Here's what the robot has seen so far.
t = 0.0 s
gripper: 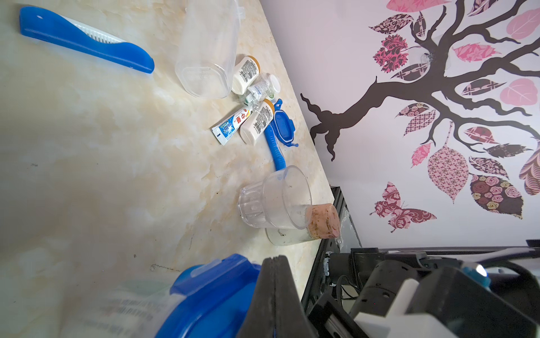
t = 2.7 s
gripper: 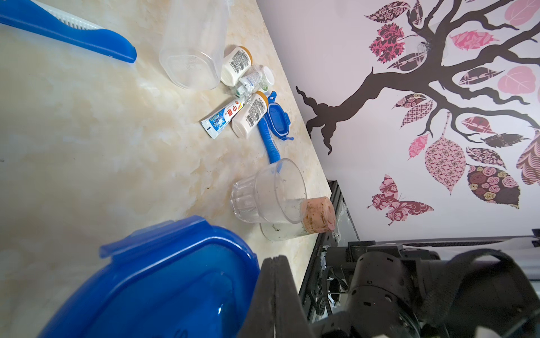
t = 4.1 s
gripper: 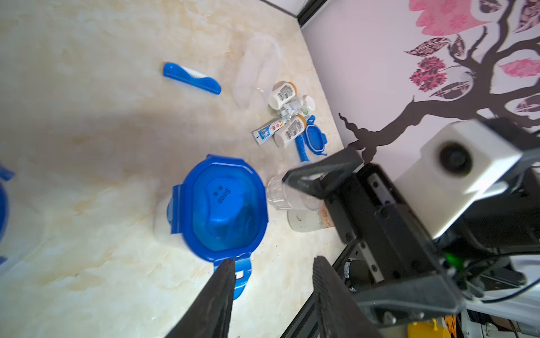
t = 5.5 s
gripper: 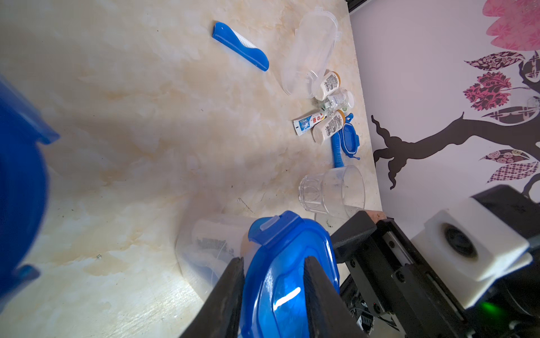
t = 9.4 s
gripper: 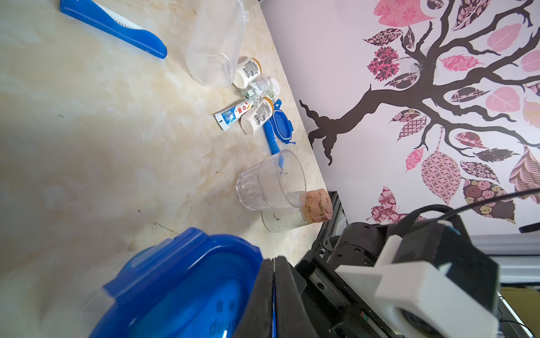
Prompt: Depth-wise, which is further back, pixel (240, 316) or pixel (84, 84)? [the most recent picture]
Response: pixel (84, 84)

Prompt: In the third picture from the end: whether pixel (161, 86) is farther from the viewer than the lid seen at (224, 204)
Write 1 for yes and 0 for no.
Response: 1

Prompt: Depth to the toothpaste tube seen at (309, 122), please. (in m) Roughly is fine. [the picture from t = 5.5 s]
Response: roughly 0.38 m

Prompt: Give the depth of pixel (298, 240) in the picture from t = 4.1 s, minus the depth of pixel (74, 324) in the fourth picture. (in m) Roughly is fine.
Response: 0.27 m

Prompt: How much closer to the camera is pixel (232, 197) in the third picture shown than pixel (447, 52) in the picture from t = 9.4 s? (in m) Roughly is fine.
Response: 0.34 m

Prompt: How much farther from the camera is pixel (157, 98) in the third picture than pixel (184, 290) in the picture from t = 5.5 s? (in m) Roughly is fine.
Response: 0.09 m

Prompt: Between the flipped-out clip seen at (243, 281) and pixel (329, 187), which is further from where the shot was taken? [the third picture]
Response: pixel (329, 187)

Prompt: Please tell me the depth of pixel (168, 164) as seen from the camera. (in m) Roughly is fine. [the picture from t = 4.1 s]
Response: roughly 0.28 m

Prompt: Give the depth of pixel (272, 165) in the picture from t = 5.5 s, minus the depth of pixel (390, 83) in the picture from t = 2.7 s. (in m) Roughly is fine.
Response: -0.24 m

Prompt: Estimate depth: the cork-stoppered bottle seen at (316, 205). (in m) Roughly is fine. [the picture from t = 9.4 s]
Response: roughly 0.30 m

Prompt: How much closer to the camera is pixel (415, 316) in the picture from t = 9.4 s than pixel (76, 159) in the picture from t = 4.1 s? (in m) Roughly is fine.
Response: 0.13 m

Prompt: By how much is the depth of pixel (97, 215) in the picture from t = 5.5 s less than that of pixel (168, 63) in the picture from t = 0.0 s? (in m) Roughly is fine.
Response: 0.09 m

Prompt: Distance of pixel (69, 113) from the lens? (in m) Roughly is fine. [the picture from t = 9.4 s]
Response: roughly 0.17 m

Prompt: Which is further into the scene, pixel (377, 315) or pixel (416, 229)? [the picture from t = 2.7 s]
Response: pixel (416, 229)

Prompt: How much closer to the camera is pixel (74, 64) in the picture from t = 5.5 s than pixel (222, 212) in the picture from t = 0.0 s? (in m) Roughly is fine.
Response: 0.11 m

